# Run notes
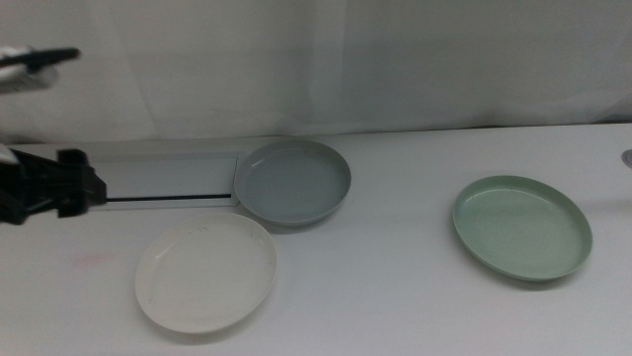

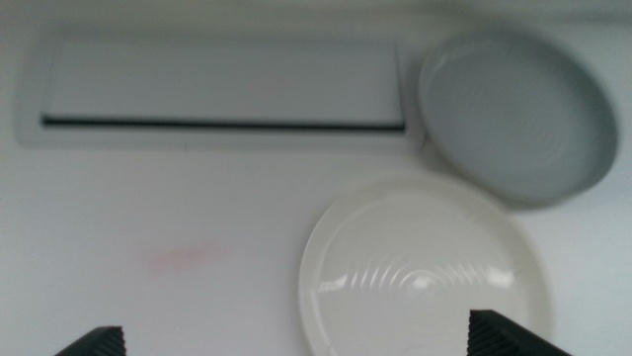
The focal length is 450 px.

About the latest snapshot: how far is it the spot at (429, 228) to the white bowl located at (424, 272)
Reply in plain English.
Straight-line distance, the spot at (429, 228) to the white bowl located at (424, 272): 3.7 cm.
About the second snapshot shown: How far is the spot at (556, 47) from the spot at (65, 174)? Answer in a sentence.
In the real scene, the spot at (556, 47) and the spot at (65, 174) are separated by 46.7 cm, point to point.
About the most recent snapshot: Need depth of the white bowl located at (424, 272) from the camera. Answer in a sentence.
The white bowl located at (424, 272) is at a depth of 35.1 cm.
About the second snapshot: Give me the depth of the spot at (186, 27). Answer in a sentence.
The distance between the lens and the spot at (186, 27) is 43.0 cm.
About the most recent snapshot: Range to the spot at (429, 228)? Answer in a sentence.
The spot at (429, 228) lies at roughly 36.5 cm from the camera.
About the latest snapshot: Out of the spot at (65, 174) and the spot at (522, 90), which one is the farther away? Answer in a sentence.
Seen from the camera, of the spot at (65, 174) and the spot at (522, 90) the further one is the spot at (522, 90).
